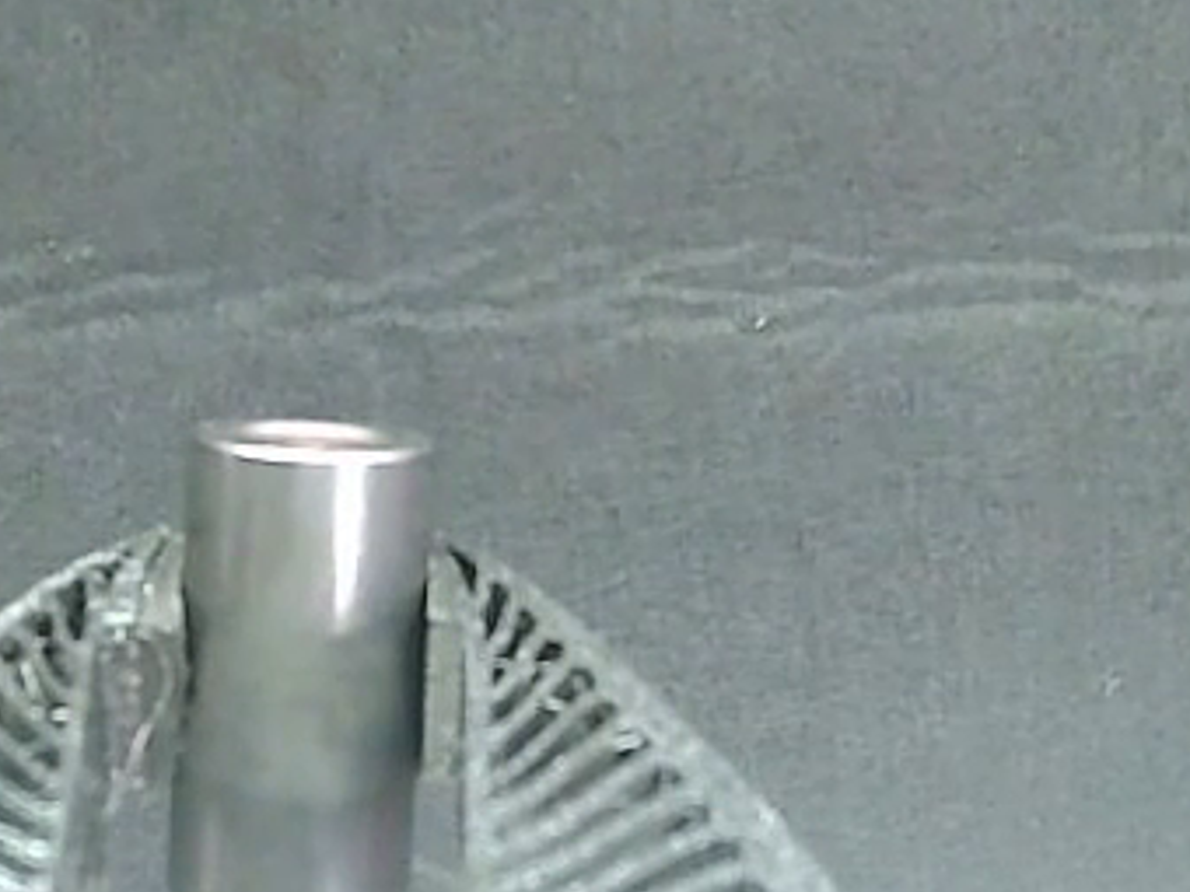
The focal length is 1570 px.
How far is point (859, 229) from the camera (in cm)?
30.3
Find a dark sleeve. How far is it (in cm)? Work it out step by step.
Location: (309, 680)
Edges: (192, 673), (426, 683)
Apparent span = √((426 - 192)² + (683 - 673)²) = 234 px
True span ≈ 1.9 cm
Depth = focal length · true span / apparent span = 1570 · 1.9 / 234 = 12.7 cm
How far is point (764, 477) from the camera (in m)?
0.295
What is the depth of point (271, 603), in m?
0.125
